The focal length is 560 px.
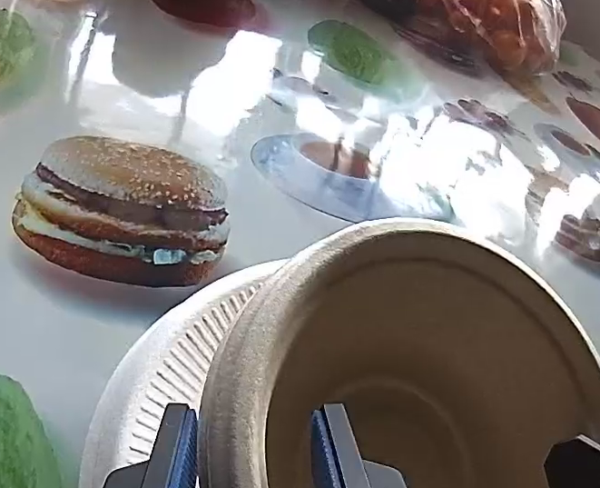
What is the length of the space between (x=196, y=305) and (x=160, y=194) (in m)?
0.075

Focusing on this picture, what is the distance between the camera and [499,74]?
20.19 inches

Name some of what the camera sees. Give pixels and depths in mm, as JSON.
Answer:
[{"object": "tilted beige paper bowl", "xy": [443, 388], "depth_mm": 177}, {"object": "white plate", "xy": [153, 377], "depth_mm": 168}]

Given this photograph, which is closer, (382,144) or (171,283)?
(171,283)

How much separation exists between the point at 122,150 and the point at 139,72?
69 millimetres

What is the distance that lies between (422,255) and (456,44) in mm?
424

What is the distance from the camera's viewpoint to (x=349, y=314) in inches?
6.27

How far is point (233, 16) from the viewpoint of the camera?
38.0 cm

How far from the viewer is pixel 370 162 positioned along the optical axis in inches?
12.65

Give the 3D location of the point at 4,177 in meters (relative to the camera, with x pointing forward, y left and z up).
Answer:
(0.219, 0.129, 0.031)

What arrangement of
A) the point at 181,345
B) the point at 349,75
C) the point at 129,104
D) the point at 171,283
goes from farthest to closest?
the point at 349,75 > the point at 129,104 > the point at 171,283 > the point at 181,345

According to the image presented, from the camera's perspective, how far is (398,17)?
0.501m

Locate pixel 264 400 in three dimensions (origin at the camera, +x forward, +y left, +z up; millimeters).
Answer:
(113, 7, -33)

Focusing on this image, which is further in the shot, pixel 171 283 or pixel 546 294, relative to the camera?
pixel 171 283

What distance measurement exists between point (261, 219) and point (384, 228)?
4.59 inches

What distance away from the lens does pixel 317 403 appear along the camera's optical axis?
16.0 cm

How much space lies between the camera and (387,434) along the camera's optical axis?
17.1 cm

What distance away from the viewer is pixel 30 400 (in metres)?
0.167
